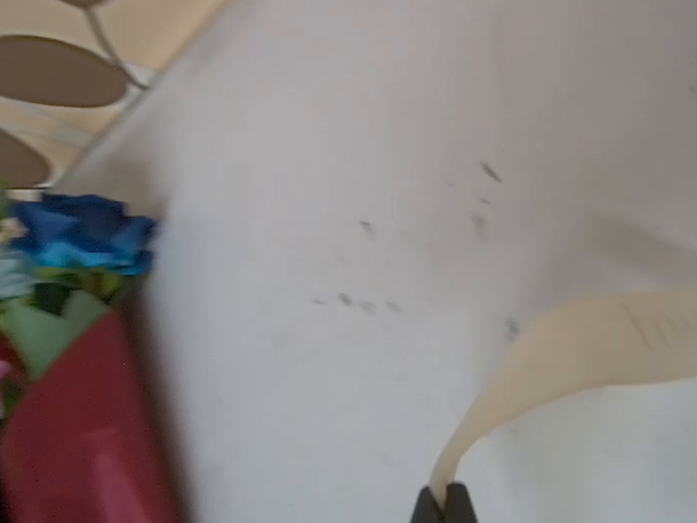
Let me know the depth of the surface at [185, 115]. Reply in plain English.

In this image, the depth of the surface at [185, 115] is roughly 331 mm.

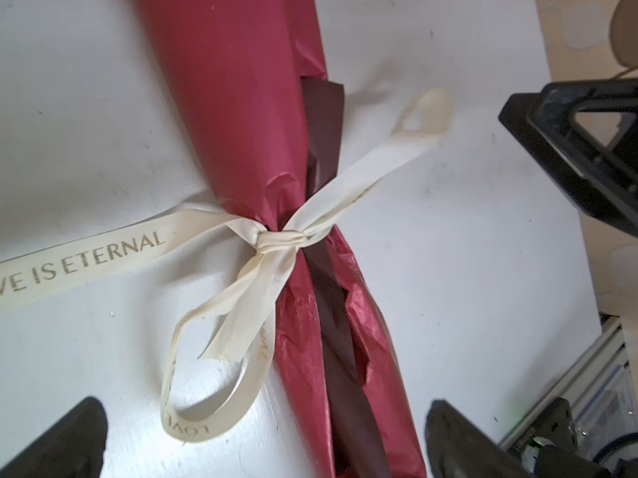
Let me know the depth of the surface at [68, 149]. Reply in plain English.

In this image, the depth of the surface at [68, 149] is roughly 175 mm.

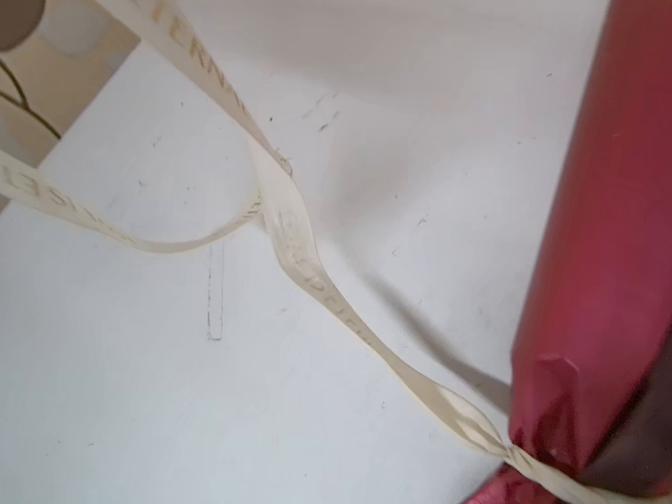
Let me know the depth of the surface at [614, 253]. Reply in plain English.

In this image, the depth of the surface at [614, 253] is roughly 159 mm.

